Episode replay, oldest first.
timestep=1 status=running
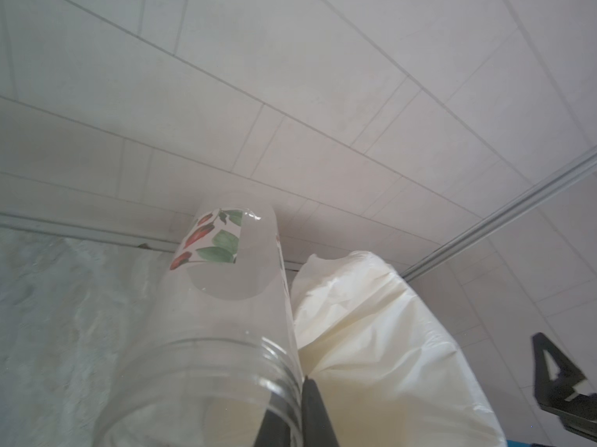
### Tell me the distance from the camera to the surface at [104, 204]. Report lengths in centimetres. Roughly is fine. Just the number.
47

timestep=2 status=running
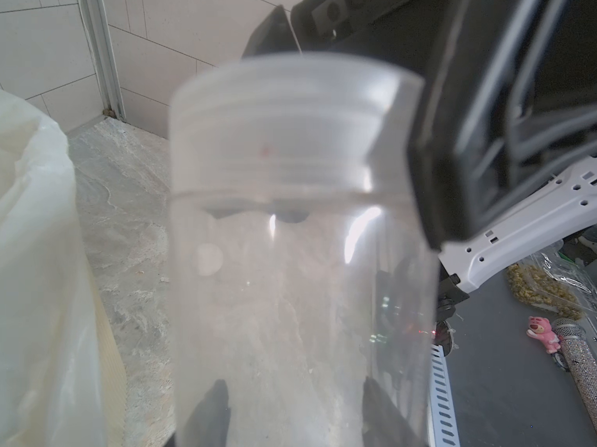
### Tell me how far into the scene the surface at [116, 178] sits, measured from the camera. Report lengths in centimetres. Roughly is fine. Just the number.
52

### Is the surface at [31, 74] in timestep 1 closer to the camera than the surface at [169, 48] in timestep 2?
yes

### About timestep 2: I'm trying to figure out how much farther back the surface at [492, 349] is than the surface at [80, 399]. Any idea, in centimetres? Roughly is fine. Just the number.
40

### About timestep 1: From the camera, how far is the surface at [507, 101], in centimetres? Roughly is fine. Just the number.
47

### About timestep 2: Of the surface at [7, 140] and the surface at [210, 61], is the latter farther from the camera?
yes

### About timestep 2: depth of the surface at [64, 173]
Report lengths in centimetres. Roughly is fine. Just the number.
11

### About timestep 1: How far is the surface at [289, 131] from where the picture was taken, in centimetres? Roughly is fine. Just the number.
44

